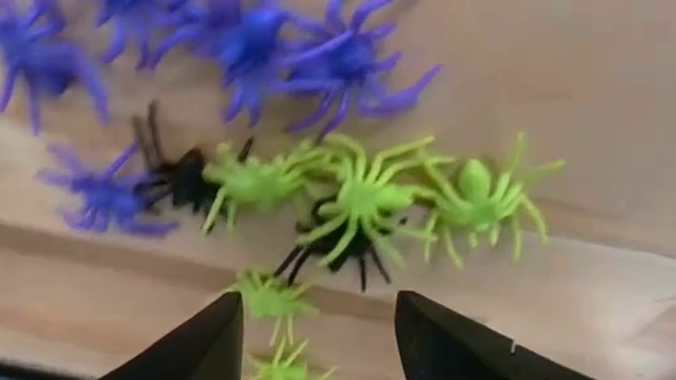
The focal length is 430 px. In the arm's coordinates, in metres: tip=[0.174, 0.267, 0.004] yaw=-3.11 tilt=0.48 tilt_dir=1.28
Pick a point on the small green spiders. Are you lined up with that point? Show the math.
Small green spiders: pixel (275, 300)
Where the gripper would land: (330, 279)
Error right in the image ≈ -0.015 m
Error up in the image ≈ -0.011 m
Image right, in the arm's axes = (cos(yaw), sin(yaw)) = (cos(-3.11), sin(-3.11)) = (-1.000, -0.032)
Image up, in the arm's axes = (-sin(yaw), cos(yaw)) = (0.032, -1.000)
Move = error right * image right + error up * image up = -0.015 * (-1.000, -0.032) + (-0.011) * (0.032, -1.000) = (0.015, 0.011) m
Target = tip + move = (0.174, 0.267) + (0.015, 0.011) = (0.189, 0.278) m
Length of the move = sqrt(0.015^2 + 0.011^2) = 0.019 m
Lined up (within 0.02 m)? 0.019 < 0.02, so yes
